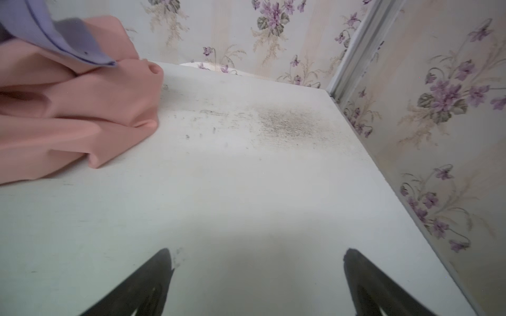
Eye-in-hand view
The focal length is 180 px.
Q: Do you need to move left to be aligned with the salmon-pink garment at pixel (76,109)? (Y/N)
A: Y
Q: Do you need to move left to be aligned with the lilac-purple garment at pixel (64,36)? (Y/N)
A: Y
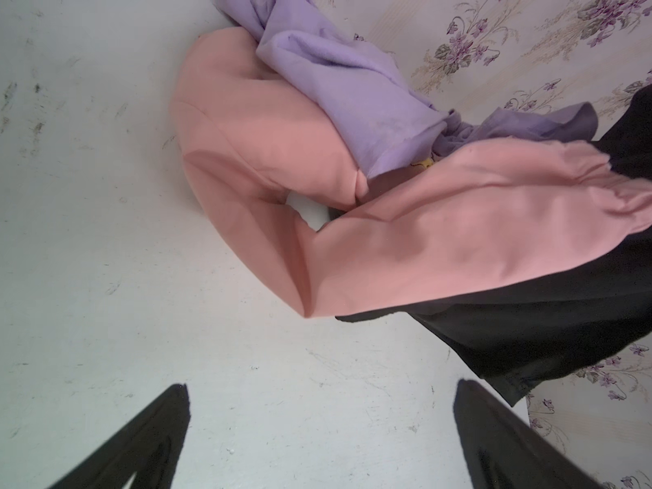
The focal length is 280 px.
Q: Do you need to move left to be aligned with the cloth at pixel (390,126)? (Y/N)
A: N
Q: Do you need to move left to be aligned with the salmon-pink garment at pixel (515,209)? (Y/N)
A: N
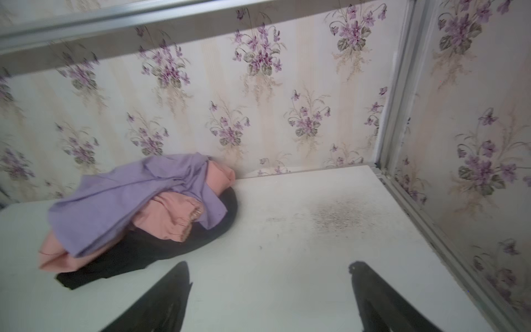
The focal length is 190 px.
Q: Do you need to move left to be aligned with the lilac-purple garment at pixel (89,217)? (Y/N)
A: Y
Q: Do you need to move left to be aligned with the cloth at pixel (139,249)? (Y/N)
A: Y
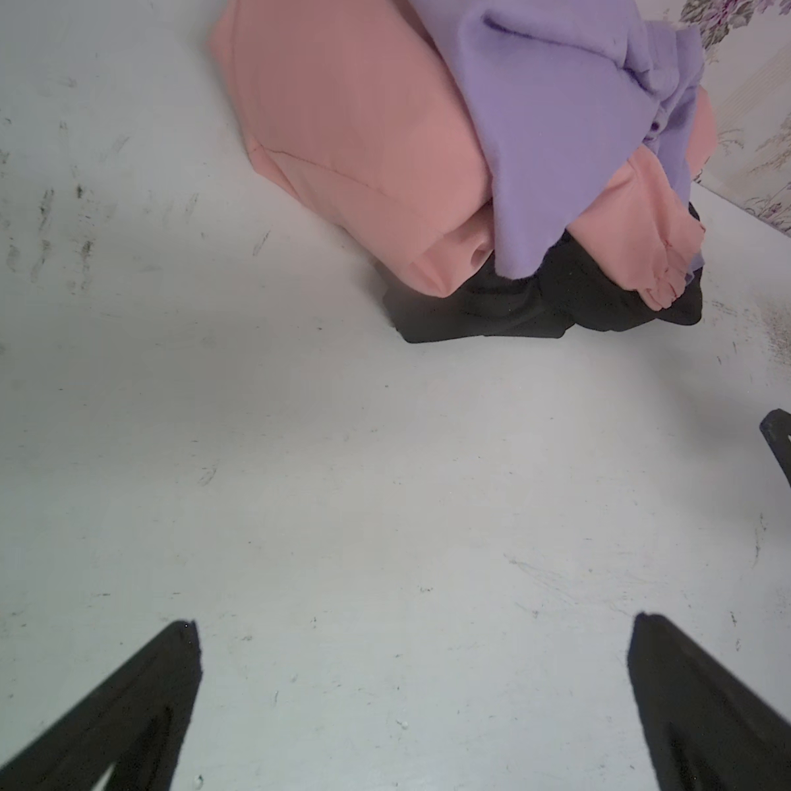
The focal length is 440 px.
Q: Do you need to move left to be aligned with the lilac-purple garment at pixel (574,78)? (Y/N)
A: N
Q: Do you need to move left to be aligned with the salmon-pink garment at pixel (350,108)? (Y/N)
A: Y
